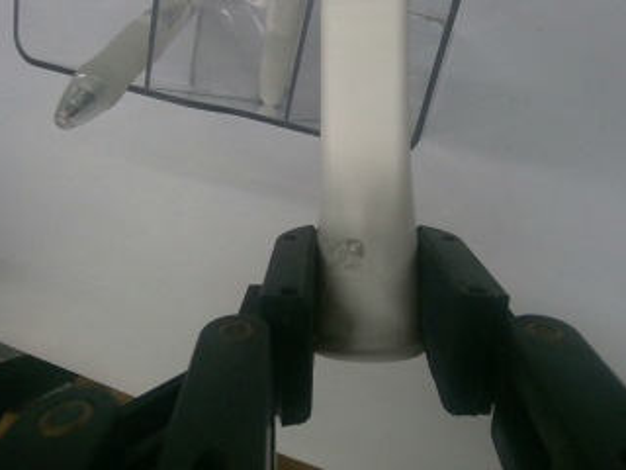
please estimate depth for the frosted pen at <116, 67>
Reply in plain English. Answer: I'd say 11.9 centimeters.
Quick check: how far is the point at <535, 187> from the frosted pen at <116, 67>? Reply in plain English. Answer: Approximately 18.2 centimeters.
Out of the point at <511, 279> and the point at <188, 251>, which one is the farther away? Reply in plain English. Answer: I think the point at <188, 251>.
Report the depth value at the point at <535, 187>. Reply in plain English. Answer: Somewhere near 20.1 centimeters.
